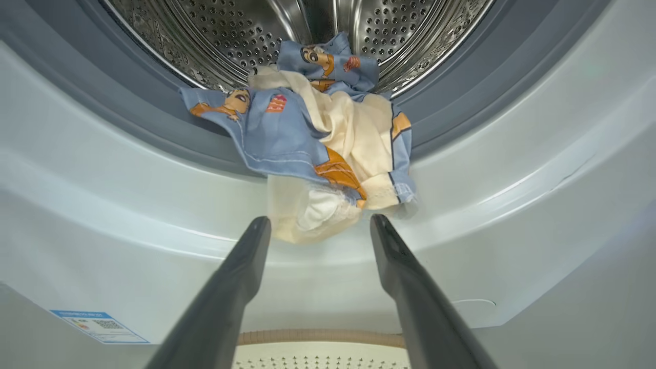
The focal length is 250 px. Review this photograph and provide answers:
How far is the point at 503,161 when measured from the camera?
0.172 m

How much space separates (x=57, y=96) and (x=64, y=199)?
8.4cm

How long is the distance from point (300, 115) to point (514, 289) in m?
0.305

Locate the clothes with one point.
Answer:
[318, 139]

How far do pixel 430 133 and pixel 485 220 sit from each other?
0.088 meters

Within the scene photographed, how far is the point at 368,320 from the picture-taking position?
0.301 meters

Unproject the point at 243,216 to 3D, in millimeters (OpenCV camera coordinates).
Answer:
(-65, 29, 196)

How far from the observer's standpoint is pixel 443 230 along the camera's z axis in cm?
20.6

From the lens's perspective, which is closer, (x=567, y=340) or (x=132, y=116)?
(x=132, y=116)

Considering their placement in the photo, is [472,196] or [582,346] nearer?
[472,196]

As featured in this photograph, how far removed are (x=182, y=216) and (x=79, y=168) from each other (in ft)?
0.231

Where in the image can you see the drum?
[215,41]

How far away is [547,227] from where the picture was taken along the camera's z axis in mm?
197

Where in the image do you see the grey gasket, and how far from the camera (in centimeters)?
[128, 117], 14.9 centimeters

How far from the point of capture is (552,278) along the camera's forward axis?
0.861 ft

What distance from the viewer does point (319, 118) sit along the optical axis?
0.486 ft

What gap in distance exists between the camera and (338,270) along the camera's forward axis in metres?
0.221

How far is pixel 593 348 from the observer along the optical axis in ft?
1.162

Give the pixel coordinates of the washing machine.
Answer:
[102,220]

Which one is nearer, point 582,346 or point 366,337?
point 366,337

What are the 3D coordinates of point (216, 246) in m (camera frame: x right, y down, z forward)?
(-0.091, 0.056, 0.208)
